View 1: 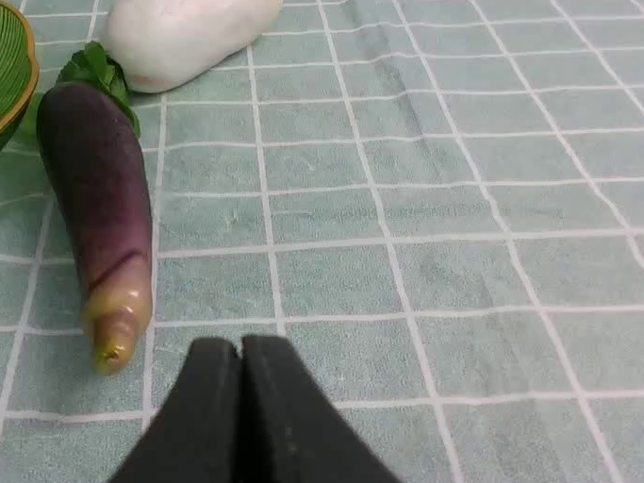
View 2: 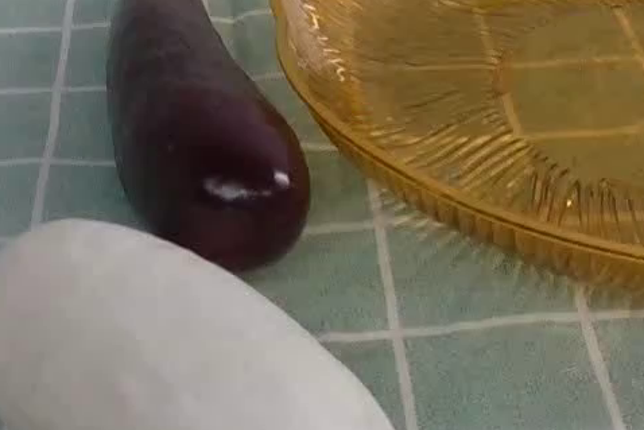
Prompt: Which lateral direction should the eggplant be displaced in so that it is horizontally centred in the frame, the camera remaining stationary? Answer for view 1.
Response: Right.

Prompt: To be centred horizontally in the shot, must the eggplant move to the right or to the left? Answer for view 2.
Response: Right.

